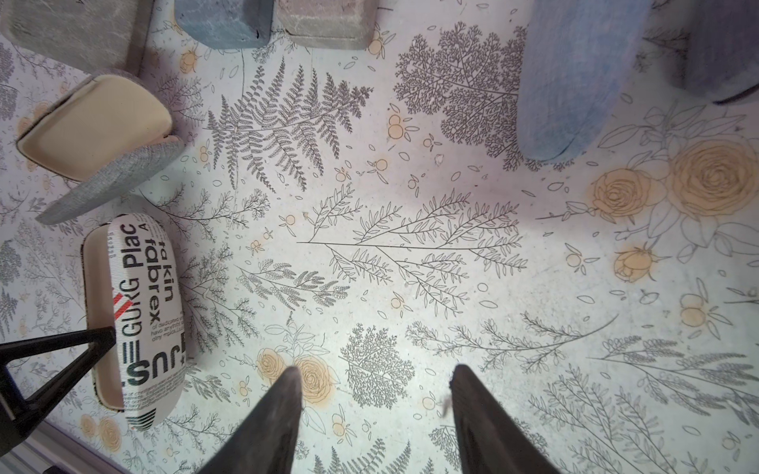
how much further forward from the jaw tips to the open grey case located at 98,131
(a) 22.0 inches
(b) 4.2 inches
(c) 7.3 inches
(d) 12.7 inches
c
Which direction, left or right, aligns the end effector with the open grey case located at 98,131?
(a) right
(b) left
b
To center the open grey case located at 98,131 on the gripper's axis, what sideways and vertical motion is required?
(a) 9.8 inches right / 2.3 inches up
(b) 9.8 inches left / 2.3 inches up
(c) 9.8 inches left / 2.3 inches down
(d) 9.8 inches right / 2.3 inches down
b
